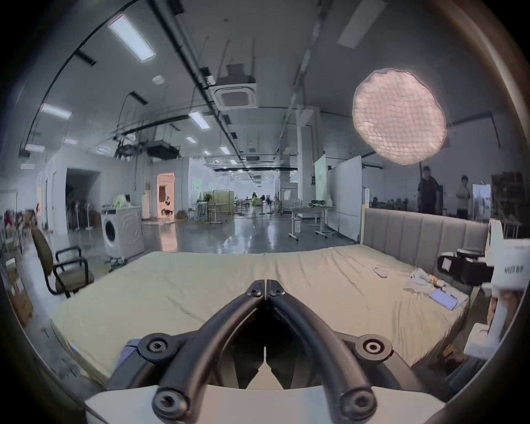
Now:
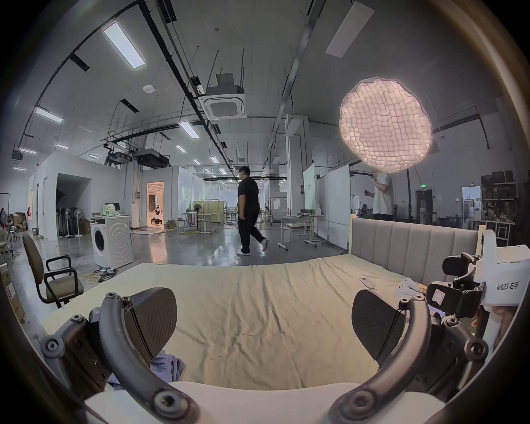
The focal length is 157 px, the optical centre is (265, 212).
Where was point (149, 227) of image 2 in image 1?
[159, 217]
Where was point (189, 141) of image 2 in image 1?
[199, 132]
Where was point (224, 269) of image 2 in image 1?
[238, 256]
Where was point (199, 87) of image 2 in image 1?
[209, 77]
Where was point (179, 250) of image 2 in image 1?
[190, 240]
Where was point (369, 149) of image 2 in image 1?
[383, 140]
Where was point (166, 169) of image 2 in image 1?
[176, 160]
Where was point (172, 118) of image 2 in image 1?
[182, 108]
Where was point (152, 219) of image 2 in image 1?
[163, 210]
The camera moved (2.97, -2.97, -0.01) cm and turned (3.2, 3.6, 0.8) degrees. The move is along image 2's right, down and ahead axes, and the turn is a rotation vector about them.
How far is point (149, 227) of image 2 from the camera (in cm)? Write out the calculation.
Match in image 1: (159, 217)
Lens distortion: too large to triangulate
Depth by eye ≈ 608.1 cm
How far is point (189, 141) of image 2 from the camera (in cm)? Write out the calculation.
Match in image 1: (199, 132)
Lens distortion: too large to triangulate
Depth by eye ≈ 648.1 cm
